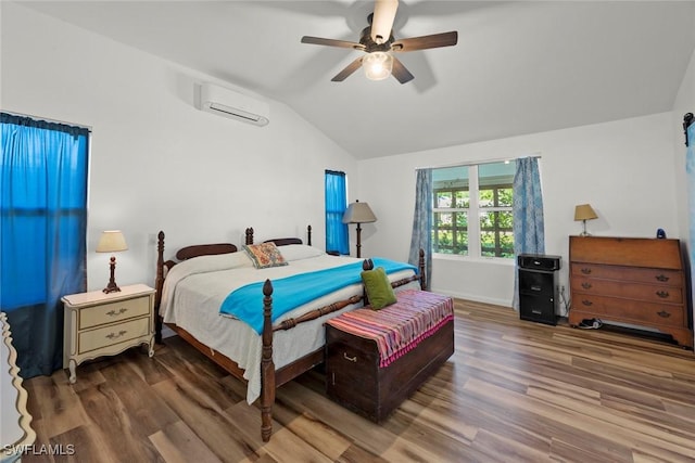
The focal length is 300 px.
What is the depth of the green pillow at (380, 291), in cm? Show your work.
Opposite edges: (373, 268), (384, 307)
True size ≈ 34.5 cm
Apparent size = √((384 − 373)² + (307 − 268)²) = 41 px
Distance = focal length × true size ÷ apparent size = 300 × 34.5 ÷ 41 = 252.4 cm
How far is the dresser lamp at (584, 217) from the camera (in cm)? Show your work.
Opposite edges: (586, 203), (586, 236)
True size ≈ 38.4 cm
Apparent size = 236 − 203 = 33 px
Distance = focal length × true size ÷ apparent size = 300 × 38.4 ÷ 33 = 349.1 cm
